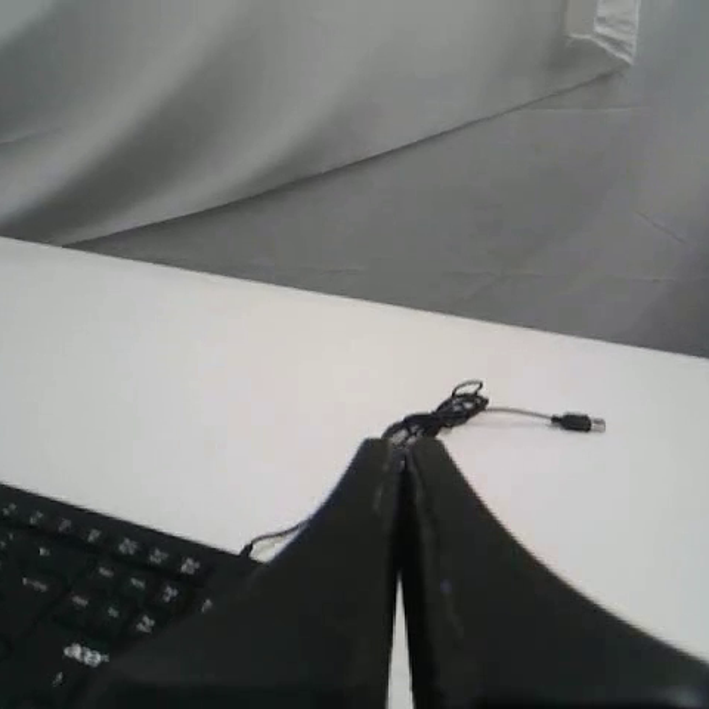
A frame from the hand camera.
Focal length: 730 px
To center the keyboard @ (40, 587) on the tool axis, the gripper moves 18 centimeters left and 18 centimeters down.
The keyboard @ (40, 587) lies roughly 33 centimeters from the fingertips.
